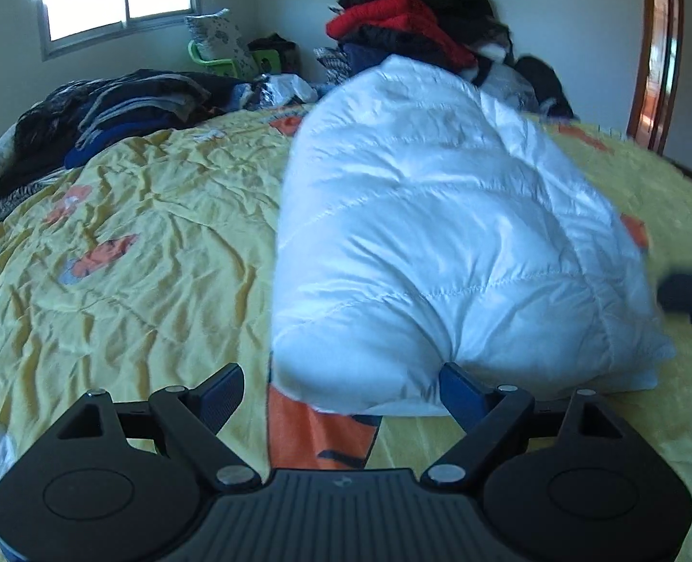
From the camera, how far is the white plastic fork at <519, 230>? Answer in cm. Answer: The camera can't see the white plastic fork from here.
